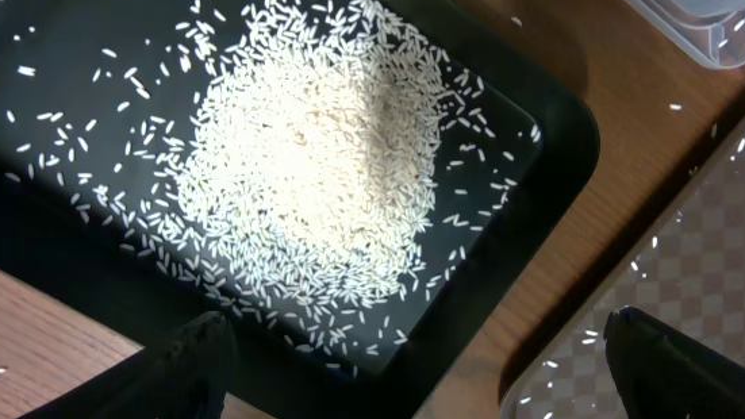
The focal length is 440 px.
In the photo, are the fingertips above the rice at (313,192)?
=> No.
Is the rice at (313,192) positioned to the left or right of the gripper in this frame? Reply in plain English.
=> The rice at (313,192)? left.
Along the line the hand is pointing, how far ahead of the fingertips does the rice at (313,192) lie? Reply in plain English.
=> Looks like 4.6 inches.
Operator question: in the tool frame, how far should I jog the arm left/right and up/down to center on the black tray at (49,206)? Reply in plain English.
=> You'd move 6.8 inches left and 1.2 inches down.
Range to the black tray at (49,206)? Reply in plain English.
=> About 8.1 inches.
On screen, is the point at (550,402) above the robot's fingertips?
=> No.
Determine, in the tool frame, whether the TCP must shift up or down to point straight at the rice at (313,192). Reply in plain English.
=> Go down.
